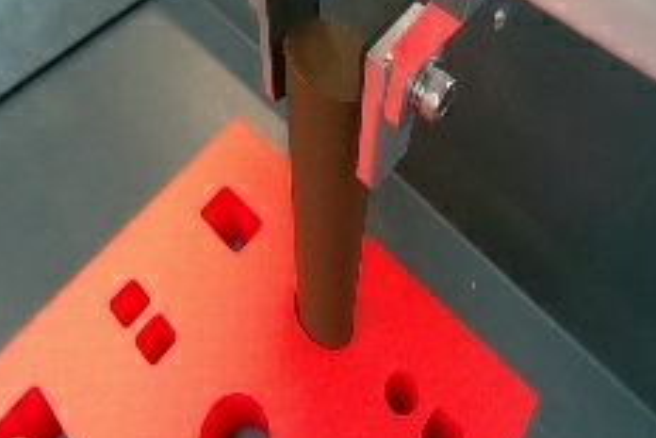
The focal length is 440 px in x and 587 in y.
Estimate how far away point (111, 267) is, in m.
0.264
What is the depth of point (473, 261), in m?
0.323
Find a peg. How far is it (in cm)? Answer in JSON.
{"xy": [323, 179], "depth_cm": 15.4}
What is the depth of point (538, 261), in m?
0.296
